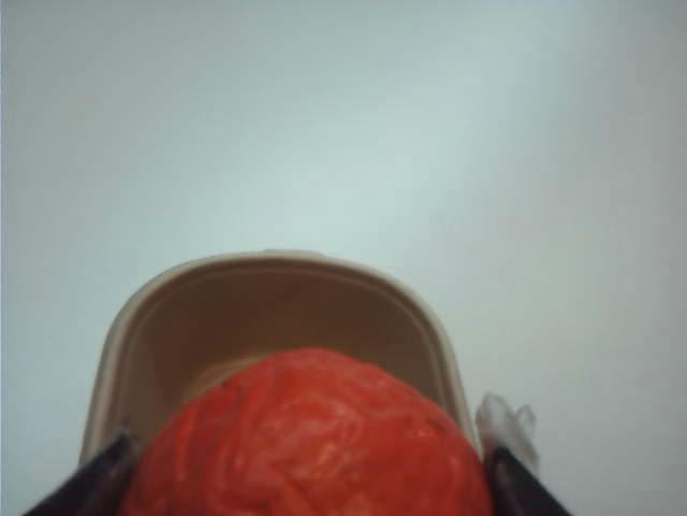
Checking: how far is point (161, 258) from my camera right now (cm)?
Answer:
22.2cm
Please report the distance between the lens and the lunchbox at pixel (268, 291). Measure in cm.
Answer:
18.4cm
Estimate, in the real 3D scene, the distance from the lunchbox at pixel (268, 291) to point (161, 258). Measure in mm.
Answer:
68mm
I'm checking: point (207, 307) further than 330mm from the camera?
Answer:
No
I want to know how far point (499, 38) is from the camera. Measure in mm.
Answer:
459mm
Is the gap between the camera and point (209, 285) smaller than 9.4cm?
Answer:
No
